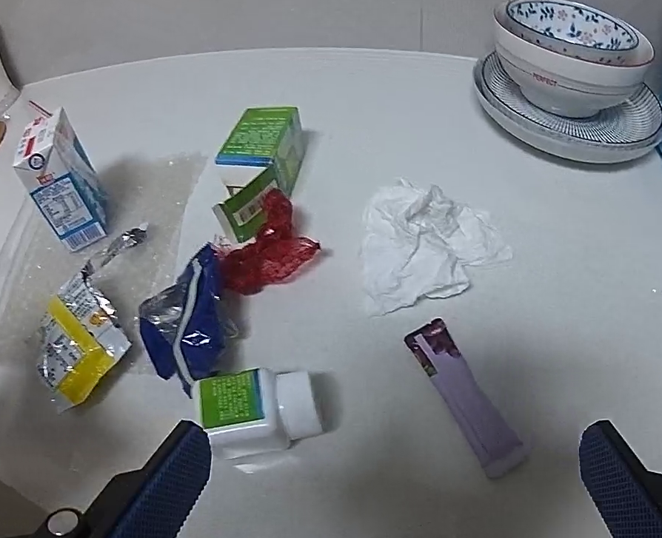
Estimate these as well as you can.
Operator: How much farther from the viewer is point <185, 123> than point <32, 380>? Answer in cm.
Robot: around 15.8 centimeters
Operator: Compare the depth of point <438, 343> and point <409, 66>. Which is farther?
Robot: point <409, 66>
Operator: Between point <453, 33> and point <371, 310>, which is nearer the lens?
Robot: point <371, 310>
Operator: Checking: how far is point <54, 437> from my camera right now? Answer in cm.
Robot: around 27.6 centimeters
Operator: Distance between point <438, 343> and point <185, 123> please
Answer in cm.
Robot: around 36.1 centimeters
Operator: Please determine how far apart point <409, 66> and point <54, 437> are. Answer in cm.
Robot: around 49.2 centimeters
